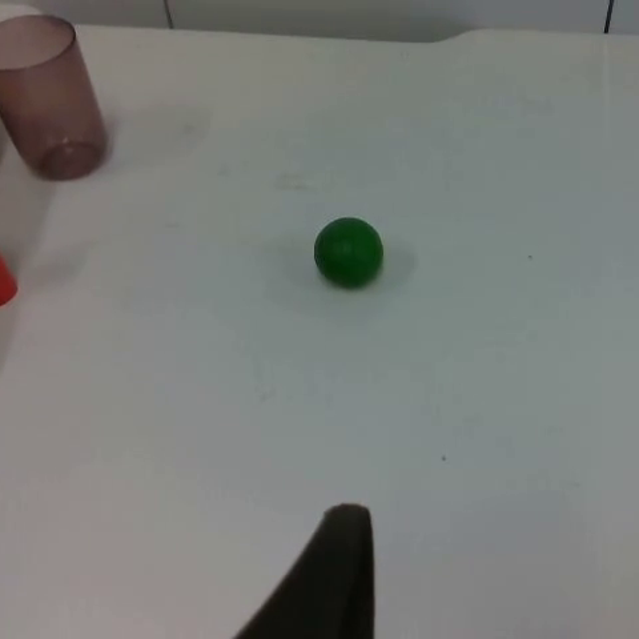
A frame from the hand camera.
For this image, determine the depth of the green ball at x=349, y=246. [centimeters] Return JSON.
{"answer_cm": 50.5}
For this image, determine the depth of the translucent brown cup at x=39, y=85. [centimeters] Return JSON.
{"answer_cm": 54.3}
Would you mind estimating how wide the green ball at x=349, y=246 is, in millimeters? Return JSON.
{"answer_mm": 43}
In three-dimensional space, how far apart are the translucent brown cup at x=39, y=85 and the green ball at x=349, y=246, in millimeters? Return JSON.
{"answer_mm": 238}
